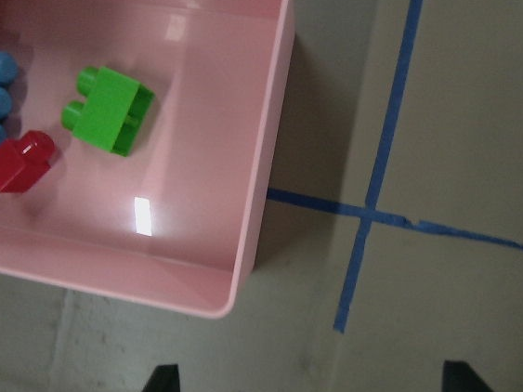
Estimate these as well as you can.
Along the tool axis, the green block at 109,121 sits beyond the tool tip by 20.5 centimetres.
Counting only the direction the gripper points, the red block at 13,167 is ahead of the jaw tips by 22.0 centimetres.
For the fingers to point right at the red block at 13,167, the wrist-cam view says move up.
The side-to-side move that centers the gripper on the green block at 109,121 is 14.9 centimetres to the left.
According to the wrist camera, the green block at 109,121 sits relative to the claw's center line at 11.3 centimetres up.
